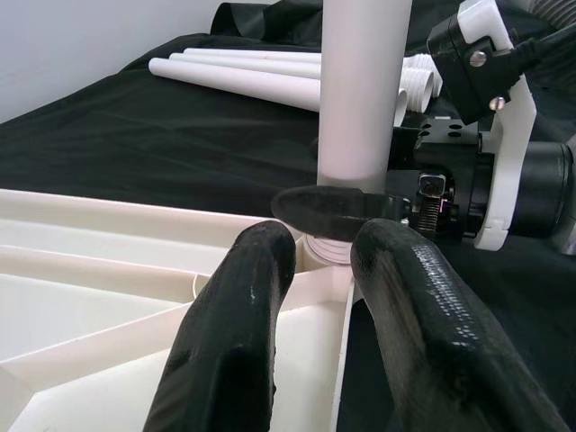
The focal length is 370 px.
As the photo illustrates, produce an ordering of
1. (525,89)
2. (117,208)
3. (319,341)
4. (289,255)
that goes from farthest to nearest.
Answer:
(117,208), (319,341), (525,89), (289,255)

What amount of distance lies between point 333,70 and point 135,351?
17.9 cm

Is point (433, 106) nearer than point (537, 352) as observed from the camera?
No

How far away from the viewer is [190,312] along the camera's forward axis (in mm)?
65

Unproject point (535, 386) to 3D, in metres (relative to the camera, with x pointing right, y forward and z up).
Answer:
(0.038, 0.056, -0.026)

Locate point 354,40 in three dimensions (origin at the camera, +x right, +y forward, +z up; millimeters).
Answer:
(29, 161, 77)

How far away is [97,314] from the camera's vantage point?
220 millimetres

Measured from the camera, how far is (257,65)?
1.685ft

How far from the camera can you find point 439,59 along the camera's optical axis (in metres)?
0.15

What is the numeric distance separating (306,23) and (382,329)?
0.71 m

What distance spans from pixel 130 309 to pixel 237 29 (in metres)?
0.61

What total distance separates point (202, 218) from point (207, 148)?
157 millimetres

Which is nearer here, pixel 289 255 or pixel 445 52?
pixel 289 255

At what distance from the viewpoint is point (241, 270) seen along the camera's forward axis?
71mm

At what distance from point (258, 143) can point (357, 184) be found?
21.2cm

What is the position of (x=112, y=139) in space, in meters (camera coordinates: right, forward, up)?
(-0.202, 0.419, 0.086)

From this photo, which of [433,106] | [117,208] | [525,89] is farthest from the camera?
[433,106]

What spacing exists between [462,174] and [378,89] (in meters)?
0.06

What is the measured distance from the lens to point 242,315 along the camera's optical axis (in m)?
0.06

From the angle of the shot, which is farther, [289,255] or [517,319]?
[517,319]

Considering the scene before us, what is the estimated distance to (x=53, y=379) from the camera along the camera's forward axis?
19.1cm

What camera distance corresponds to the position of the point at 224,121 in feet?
1.43

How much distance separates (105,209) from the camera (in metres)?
0.27
